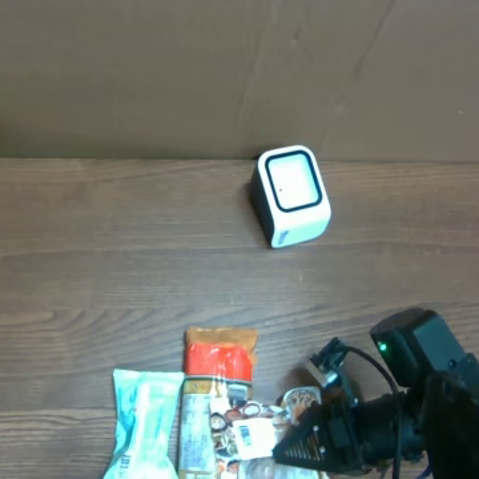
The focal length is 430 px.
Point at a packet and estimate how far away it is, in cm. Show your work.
Pixel: (220, 347)
Edge pixels: (182, 402), (259, 405)
Apparent size = sqrt((259 - 182)**2 + (405 - 402)**2) = 77 px
Real size ~ 9.7 cm
Distance from the camera = focal length * real size / apparent size = 430 * 9.7 / 77 = 54.2 cm
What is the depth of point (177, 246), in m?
0.63
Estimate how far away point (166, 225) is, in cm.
64.7
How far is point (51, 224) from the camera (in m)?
0.63
